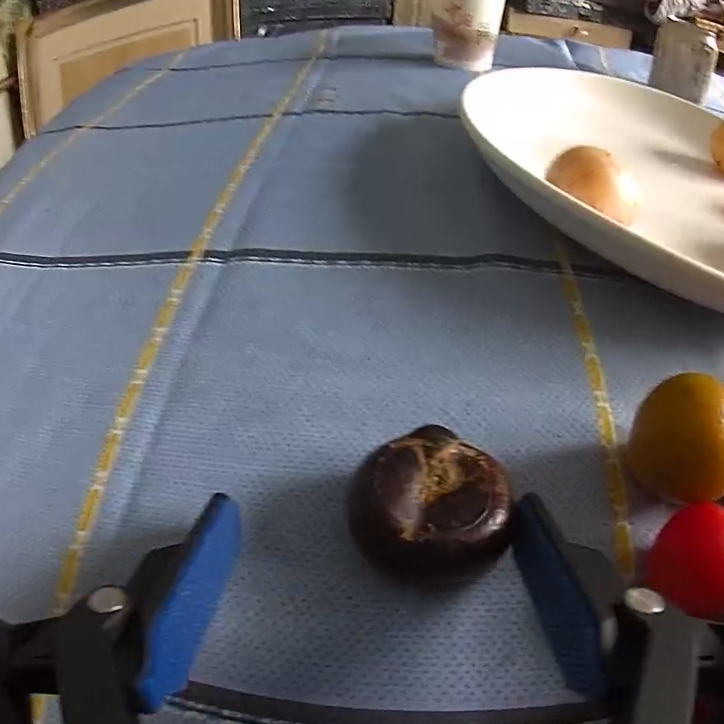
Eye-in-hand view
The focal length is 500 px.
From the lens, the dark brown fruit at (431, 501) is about 11 cm away.
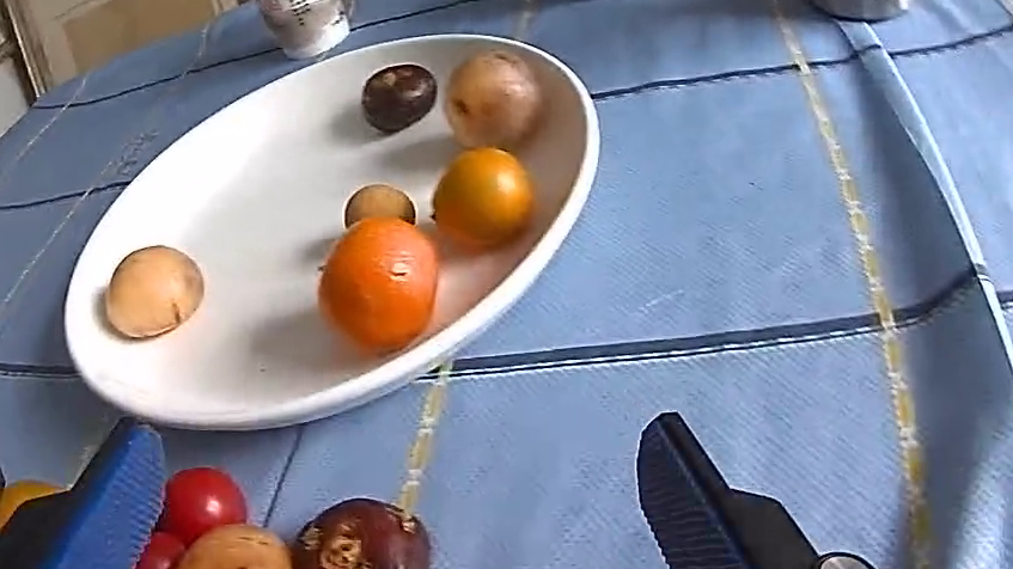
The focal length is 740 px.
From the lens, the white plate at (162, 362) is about 31 cm away.
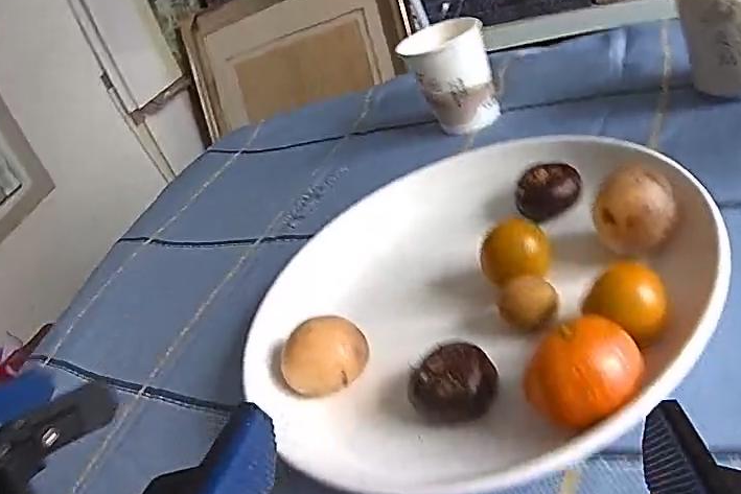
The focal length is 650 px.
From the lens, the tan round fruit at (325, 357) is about 32 cm away.
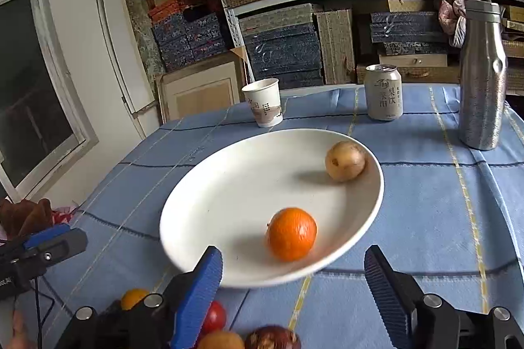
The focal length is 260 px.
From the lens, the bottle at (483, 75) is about 25 cm away.
